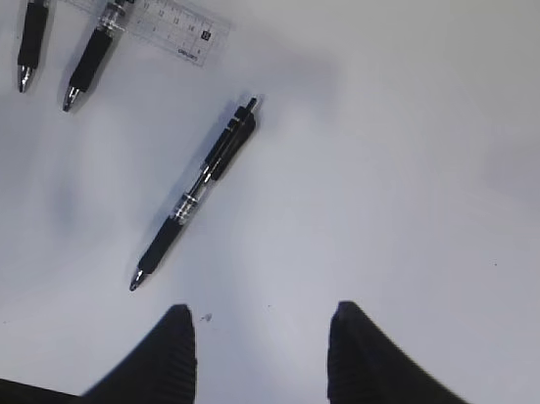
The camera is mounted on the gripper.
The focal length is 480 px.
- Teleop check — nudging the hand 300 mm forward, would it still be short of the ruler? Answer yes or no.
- no
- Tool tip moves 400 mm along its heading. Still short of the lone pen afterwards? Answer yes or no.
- no
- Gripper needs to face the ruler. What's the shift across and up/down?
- For a straight-on approach to the ruler, shift the end effector 57 mm to the left and 60 mm up.
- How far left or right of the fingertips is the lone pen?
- I need to move sideways to line up with the lone pen, and the move is 36 mm to the left.
